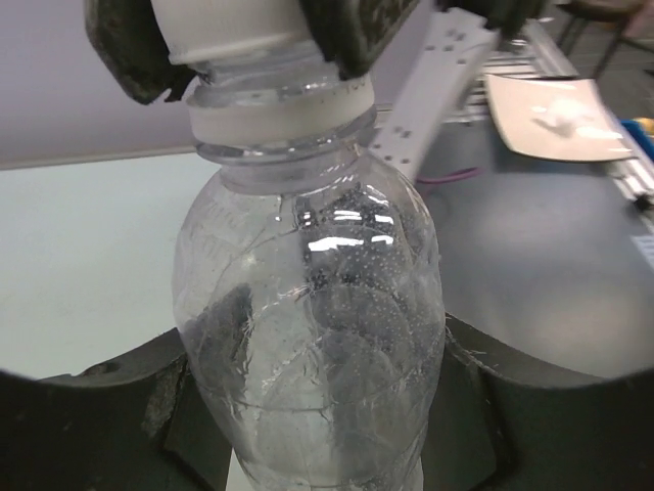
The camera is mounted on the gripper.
At what distance from the camera does the point at <66, 102> appear? I need it in inches. Use a full sentence.
Answer:
The point at <66, 102> sits 23.9in from the camera.
I want to know how far the point at <360, 441> is from the camera. I need it in inches. Use a full sentence.
Answer:
From the lens, the point at <360, 441> is about 2.9in away.
between the point at <211, 323> and the point at <633, 337> which is further from camera
Use a full sentence.
Answer:
As for the point at <211, 323> and the point at <633, 337>, the farther away is the point at <633, 337>.
